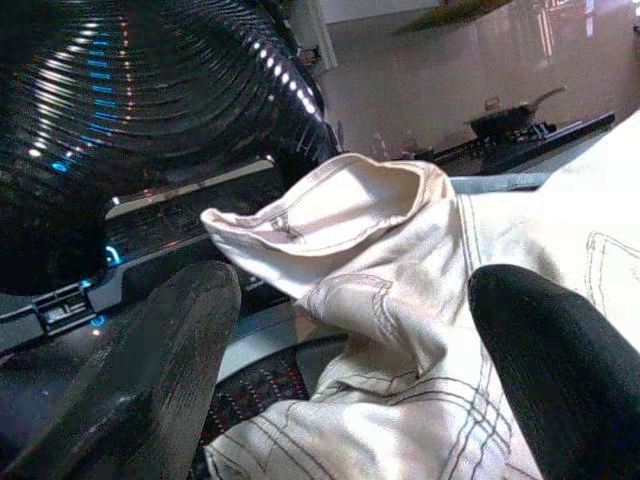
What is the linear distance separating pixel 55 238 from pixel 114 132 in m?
0.12

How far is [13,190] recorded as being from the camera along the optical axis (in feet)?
1.21

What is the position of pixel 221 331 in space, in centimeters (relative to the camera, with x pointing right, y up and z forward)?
(-2.2, -2.0, 9.0)

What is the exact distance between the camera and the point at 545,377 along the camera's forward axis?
7.3 cm

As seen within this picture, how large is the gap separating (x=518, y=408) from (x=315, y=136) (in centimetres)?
43.2

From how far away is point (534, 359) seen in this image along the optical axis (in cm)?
7.7

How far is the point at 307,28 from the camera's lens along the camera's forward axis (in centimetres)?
118.4

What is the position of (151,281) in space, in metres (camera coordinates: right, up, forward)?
(-0.189, -0.045, 0.447)

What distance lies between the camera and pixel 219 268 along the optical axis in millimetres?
95

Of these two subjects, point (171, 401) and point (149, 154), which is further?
point (149, 154)

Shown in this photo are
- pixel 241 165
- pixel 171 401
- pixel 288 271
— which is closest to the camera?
pixel 171 401

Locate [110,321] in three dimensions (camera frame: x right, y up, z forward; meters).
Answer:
(-0.224, -0.085, 0.426)

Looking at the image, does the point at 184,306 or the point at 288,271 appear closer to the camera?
the point at 184,306

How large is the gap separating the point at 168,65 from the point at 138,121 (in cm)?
6.8

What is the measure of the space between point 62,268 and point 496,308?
43.1 cm

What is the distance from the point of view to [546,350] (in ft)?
0.24

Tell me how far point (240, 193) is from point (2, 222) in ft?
0.75

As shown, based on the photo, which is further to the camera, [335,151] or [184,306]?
[335,151]

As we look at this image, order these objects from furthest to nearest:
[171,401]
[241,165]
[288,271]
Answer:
[241,165], [288,271], [171,401]

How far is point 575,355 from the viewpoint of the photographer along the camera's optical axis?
65 mm

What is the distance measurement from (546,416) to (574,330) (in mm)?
18

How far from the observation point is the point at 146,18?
416mm

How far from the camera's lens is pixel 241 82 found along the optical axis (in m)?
0.45
